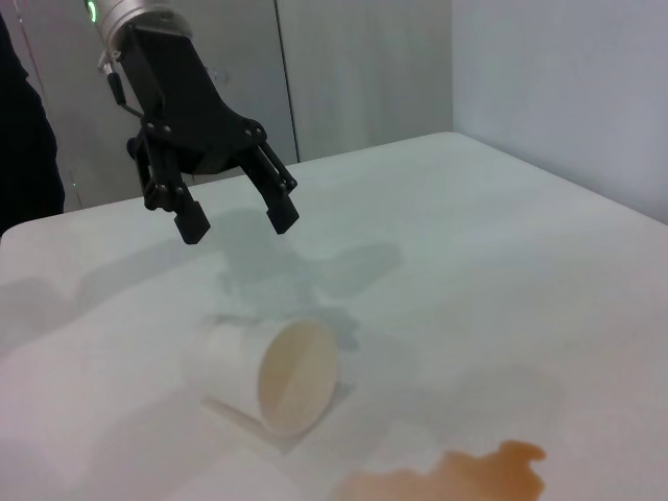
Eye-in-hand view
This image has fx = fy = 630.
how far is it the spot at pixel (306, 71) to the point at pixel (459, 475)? The spot at pixel (306, 71) and the point at pixel (459, 475) sit about 158.0 cm from each other.
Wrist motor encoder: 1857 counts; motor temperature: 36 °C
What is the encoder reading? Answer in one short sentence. The wrist motor encoder reads 1857 counts.
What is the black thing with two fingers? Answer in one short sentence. It is a robot gripper.
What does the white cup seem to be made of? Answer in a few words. Paper or thin card
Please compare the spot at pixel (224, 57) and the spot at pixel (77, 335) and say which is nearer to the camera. Between the spot at pixel (224, 57) and the spot at pixel (77, 335), the one more in the foreground is the spot at pixel (77, 335).
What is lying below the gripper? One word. Cup
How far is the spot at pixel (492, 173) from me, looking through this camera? The distance between the camera and the spot at pixel (492, 173) comes out to 76.4 cm.
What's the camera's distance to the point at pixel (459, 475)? The point at pixel (459, 475) has a depth from the camera of 35.7 cm.
